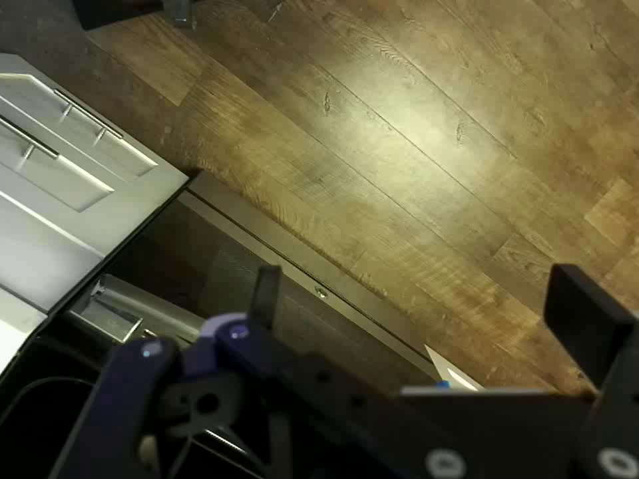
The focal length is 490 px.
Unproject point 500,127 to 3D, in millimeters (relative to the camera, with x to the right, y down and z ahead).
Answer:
(511, -317, 1373)

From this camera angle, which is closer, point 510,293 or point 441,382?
point 441,382

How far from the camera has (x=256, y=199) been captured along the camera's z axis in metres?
1.39

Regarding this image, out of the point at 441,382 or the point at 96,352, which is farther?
the point at 441,382

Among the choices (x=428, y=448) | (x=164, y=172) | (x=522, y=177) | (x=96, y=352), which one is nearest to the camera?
(x=428, y=448)

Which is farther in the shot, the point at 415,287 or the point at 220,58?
the point at 415,287

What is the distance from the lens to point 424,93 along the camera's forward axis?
1332mm

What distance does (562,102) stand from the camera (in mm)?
1361

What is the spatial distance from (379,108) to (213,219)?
58.0cm

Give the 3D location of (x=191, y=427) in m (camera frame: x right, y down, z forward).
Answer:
(-0.030, 0.044, 0.113)

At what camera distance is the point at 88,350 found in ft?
1.56

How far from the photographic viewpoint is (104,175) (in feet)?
2.93

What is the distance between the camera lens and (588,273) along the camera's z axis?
1520 mm

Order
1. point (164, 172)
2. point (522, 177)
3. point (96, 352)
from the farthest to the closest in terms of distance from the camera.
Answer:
point (522, 177) → point (164, 172) → point (96, 352)

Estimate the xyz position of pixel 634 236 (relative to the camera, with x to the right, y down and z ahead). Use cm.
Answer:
(96.8, -0.9, 148.7)

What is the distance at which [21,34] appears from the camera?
1.23 m

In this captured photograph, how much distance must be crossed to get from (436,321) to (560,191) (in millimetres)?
540

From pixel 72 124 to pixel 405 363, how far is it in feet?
2.94

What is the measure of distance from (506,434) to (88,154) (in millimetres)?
985

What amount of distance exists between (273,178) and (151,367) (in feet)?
4.25

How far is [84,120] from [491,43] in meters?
1.03

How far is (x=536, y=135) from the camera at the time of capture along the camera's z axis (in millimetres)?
1385

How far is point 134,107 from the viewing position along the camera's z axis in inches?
50.80
